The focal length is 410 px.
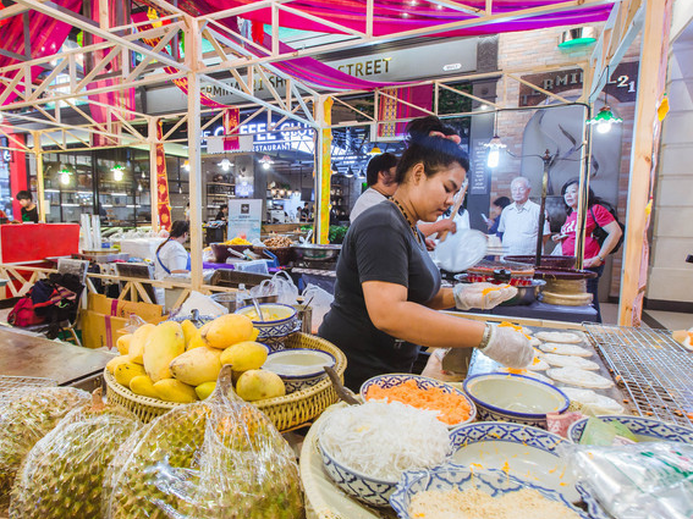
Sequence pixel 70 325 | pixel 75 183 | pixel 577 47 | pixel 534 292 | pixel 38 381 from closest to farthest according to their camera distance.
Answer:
1. pixel 38 381
2. pixel 534 292
3. pixel 70 325
4. pixel 577 47
5. pixel 75 183

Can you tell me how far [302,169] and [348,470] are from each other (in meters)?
18.7

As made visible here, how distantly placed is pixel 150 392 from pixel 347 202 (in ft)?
49.2

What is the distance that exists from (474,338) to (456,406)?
0.42 metres

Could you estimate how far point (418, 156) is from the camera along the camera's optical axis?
178 cm

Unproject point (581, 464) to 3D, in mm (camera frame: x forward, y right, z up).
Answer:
(681, 362, -322)

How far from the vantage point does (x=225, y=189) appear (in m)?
18.0

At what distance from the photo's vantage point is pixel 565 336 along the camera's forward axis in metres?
2.22

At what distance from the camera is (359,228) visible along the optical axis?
1.63m

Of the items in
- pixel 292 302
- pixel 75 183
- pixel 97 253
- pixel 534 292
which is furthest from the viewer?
pixel 75 183

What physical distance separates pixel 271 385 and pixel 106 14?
405cm

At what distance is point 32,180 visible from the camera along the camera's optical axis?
14522mm

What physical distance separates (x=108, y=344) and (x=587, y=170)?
6073 mm

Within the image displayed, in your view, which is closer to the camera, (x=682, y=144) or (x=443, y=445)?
(x=443, y=445)

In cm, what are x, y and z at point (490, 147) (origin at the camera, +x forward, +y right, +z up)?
(823, 272, 217)

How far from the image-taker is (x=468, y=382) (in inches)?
50.4

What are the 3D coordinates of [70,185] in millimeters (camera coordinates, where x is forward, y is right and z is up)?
(14575, -10710, 2887)

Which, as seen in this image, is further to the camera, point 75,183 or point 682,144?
point 75,183

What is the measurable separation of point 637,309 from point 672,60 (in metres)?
6.37

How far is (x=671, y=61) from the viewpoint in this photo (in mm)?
7262

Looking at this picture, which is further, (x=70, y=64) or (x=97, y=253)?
(x=97, y=253)

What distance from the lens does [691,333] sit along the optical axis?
199 centimetres

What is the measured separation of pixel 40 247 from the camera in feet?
26.2
